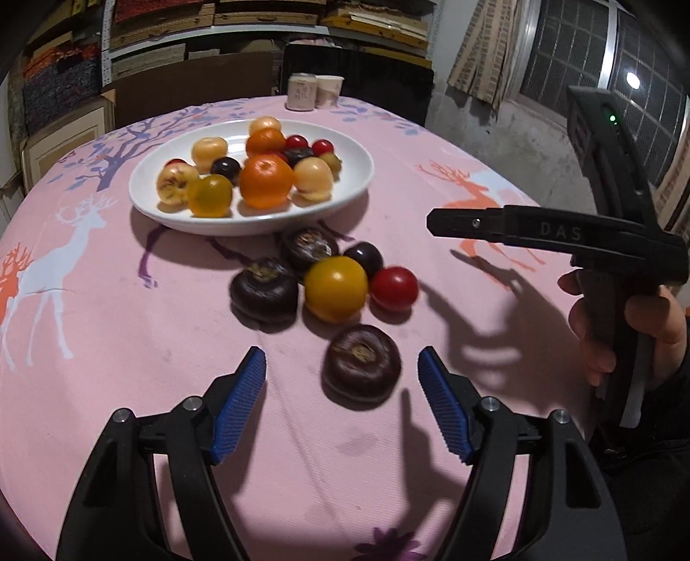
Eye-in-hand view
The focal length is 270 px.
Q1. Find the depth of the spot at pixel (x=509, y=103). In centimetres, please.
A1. The spot at pixel (x=509, y=103) sits about 101.6 cm away.

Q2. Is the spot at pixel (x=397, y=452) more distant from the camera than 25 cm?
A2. no

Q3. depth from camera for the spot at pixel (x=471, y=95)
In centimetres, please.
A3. About 118.7 cm.

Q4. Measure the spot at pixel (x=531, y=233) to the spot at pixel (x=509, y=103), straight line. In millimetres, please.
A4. It comes to 1621 mm.

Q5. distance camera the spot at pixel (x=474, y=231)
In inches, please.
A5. Roughly 5.5 in.

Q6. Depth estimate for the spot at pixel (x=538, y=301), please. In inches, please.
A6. Maybe 8.1 in.

